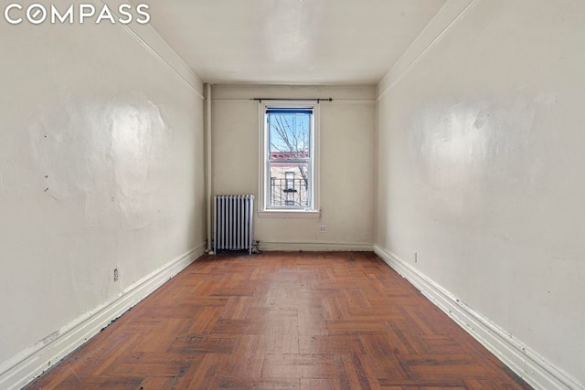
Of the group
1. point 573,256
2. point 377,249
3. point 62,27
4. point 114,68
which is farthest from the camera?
point 377,249

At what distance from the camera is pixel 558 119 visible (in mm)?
1481

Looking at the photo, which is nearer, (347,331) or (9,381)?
(9,381)

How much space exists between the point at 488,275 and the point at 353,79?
3308 mm

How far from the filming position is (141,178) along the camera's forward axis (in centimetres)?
280

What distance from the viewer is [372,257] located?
14.7 ft

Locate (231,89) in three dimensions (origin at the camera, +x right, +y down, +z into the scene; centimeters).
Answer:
(-92, -160, 479)

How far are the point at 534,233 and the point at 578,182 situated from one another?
356 millimetres

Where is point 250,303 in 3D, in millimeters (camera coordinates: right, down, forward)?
(-352, 922, 2697)

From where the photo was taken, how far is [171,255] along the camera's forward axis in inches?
138

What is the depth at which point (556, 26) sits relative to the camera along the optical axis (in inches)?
59.3

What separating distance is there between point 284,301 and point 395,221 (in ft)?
6.20

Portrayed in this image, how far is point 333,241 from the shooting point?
4.88 meters

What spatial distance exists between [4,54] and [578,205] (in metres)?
2.70

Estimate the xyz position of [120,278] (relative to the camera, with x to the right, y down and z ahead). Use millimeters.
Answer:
(-1342, 648, 2479)

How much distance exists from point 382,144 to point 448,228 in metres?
2.16

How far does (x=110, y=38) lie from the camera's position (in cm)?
233

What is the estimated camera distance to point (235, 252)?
4.72m

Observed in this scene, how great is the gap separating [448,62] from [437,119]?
0.45 m

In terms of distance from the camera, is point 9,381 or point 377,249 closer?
point 9,381

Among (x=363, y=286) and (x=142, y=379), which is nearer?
(x=142, y=379)

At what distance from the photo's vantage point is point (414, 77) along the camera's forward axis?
327 centimetres

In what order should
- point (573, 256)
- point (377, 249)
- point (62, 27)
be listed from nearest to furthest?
point (573, 256) → point (62, 27) → point (377, 249)
